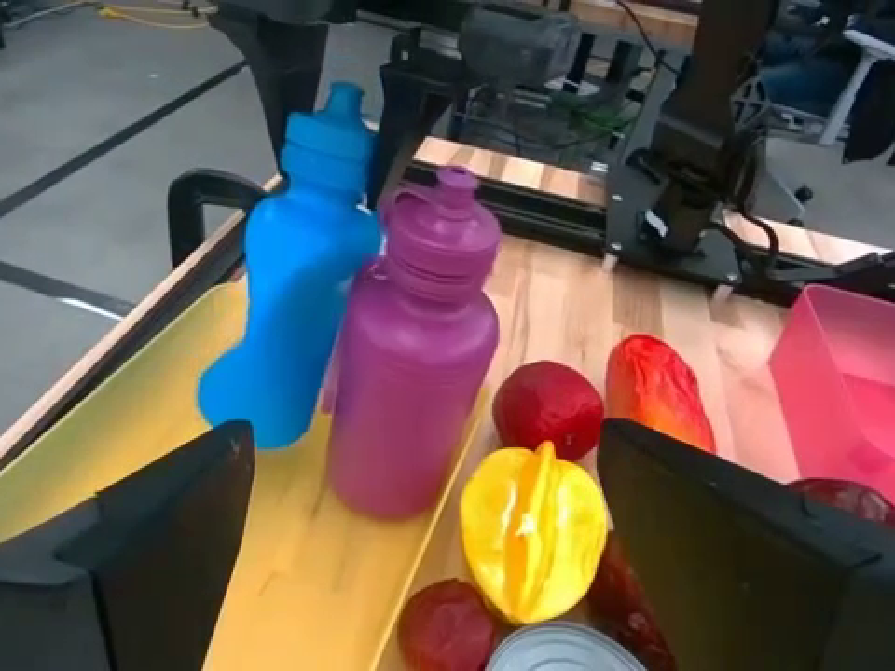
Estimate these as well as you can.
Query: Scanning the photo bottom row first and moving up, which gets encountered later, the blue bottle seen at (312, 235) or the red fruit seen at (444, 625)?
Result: The blue bottle.
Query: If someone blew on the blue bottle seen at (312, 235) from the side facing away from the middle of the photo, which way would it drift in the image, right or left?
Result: Right.
